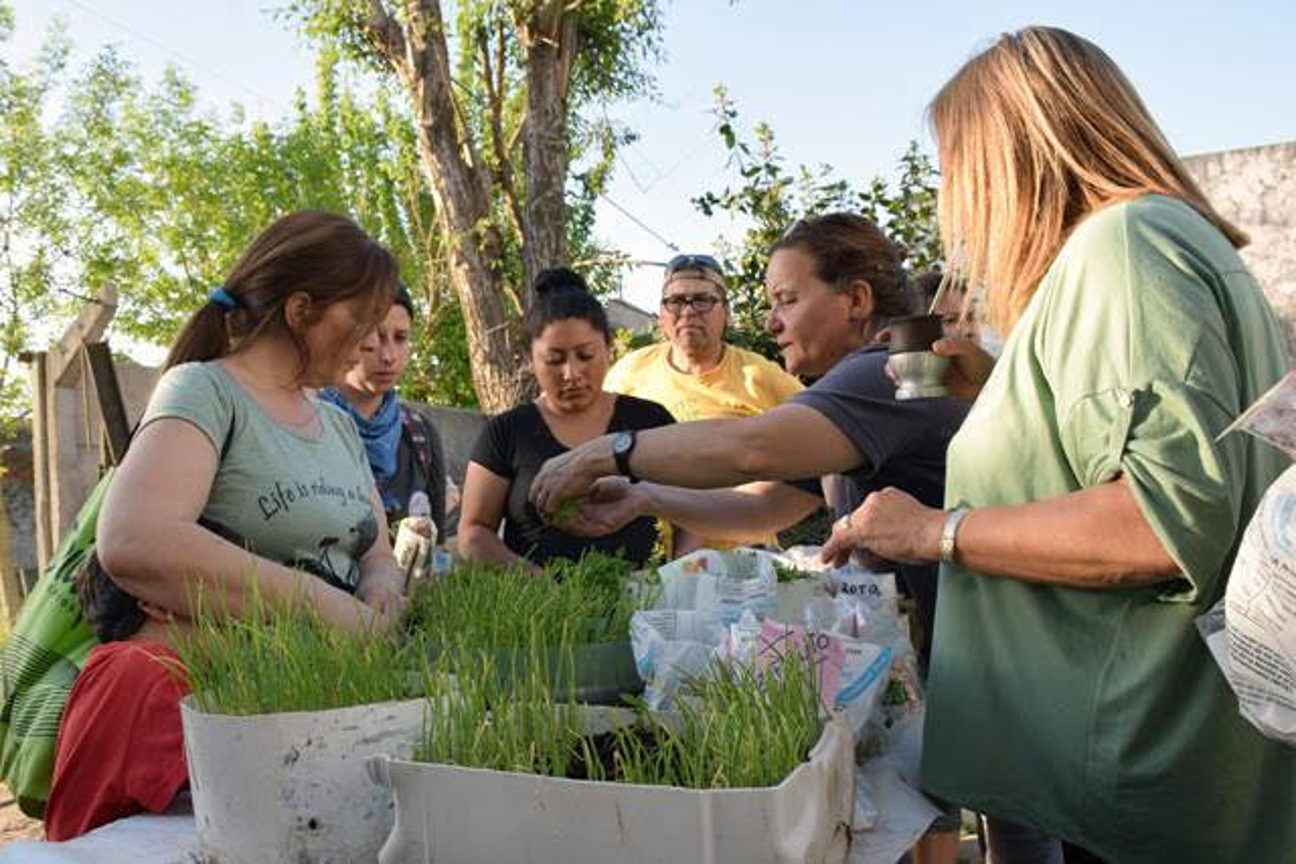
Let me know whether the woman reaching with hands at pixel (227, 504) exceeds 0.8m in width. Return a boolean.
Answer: false
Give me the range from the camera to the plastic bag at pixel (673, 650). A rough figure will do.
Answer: 2.0m.
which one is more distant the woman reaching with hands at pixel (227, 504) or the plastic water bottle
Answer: the plastic water bottle
